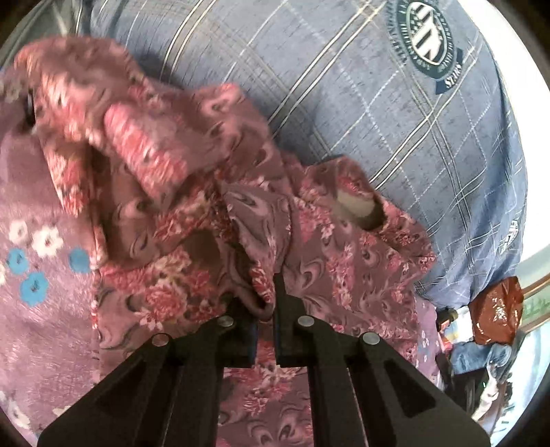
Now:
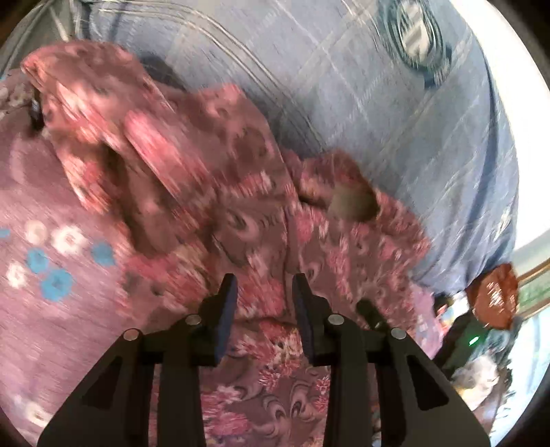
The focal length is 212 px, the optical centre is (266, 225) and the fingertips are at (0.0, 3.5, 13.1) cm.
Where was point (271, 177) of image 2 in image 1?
[269, 183]
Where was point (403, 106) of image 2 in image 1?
[413, 111]
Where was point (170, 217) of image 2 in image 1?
[150, 223]
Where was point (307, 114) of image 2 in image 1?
[311, 118]
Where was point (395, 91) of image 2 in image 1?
[405, 95]
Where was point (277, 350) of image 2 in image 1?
[266, 374]
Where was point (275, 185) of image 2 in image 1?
[272, 191]
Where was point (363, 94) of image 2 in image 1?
[372, 98]
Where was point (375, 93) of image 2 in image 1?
[384, 96]
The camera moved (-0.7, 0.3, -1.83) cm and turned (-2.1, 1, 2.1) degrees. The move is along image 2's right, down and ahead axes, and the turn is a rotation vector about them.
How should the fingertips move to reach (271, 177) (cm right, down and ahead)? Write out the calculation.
Same point in image 1: (269, 183)
Lens distortion: small
Corrected for the turn = (269, 183) rotated by (2.1, -1, -2.1) degrees = (264, 175)
Shift in x = 264 - 271 = -7 px, too small to triangulate
Depth ≈ 17.9 cm
Right of the camera = (x - centre x) × depth / focal length = (271 - 266) × 17.9 / 212 = 0.4 cm
Down from the camera = (y - centre y) × depth / focal length = (177 - 225) × 17.9 / 212 = -4.1 cm
From the fingertips = (right, down, depth) - fingertips = (0.4, -4.1, 17.9) - (0.0, 3.5, 13.1) = (0.4, -7.6, 4.8) cm
Between the fingers? no
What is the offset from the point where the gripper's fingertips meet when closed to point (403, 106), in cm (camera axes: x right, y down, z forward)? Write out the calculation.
Same point in image 1: (413, 111)
Lens distortion: too large to triangulate
Depth ≈ 18.6 cm
Right of the camera ≈ 16.6 cm
Down from the camera ≈ -14.4 cm
From the fingertips = (right, down, depth) - fingertips = (16.6, -14.4, 18.6) - (0.0, 3.5, 13.1) = (16.6, -17.9, 5.5) cm
Between the fingers? no
